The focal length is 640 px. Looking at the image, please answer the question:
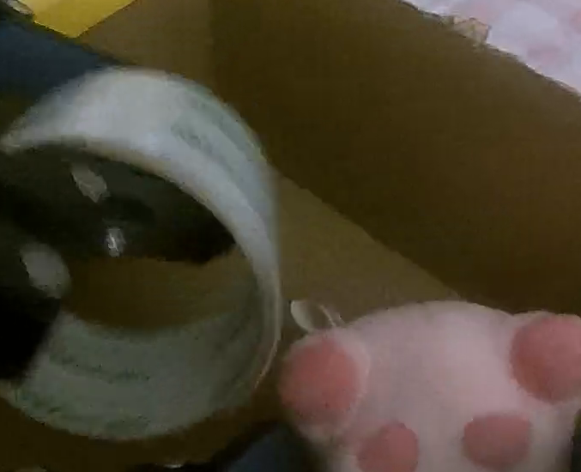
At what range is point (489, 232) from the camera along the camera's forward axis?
0.19m

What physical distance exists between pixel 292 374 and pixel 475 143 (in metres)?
0.08

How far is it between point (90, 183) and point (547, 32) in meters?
0.34

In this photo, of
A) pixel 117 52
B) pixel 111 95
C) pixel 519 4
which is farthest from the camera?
pixel 519 4

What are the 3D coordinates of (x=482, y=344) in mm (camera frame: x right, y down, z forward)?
(45, 26, 145)

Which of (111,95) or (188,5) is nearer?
(111,95)

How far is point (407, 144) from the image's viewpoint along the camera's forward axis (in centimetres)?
20.0

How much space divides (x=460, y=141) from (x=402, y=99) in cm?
2.2

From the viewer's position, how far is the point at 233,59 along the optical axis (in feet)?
0.76

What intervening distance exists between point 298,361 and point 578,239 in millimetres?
88

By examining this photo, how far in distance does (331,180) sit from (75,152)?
0.450 ft

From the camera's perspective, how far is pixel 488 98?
0.17 metres

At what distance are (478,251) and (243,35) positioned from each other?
0.366 feet

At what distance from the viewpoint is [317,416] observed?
15.1 cm

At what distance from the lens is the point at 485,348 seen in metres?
0.14

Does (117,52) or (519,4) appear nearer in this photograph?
(117,52)

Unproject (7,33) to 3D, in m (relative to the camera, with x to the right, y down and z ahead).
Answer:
(-0.067, -0.046, 0.133)

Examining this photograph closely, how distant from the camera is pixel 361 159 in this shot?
0.22 m

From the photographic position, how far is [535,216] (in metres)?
0.18

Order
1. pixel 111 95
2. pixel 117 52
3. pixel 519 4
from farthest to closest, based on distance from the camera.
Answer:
pixel 519 4, pixel 117 52, pixel 111 95

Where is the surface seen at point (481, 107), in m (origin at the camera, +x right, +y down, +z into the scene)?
(0.053, -0.037, 0.173)

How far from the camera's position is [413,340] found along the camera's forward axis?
6.02 inches
